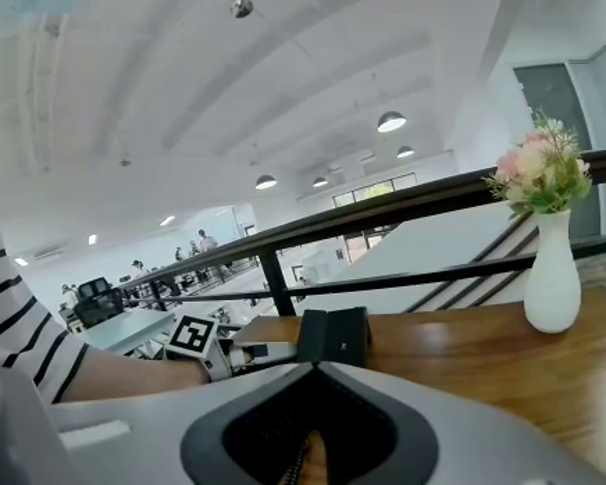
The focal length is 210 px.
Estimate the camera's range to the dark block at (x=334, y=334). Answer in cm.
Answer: The dark block at (x=334, y=334) lies at roughly 34 centimeters from the camera.
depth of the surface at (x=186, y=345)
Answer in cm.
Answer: The surface at (x=186, y=345) is at a depth of 25 centimeters.
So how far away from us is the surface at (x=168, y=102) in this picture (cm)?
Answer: The surface at (x=168, y=102) is at a depth of 314 centimeters.
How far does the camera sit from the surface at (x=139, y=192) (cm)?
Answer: The surface at (x=139, y=192) has a depth from the camera of 421 centimeters.
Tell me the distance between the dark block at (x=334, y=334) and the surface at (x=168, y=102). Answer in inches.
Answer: The actual distance between the dark block at (x=334, y=334) and the surface at (x=168, y=102) is close to 182 inches.
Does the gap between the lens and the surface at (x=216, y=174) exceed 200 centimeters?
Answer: yes
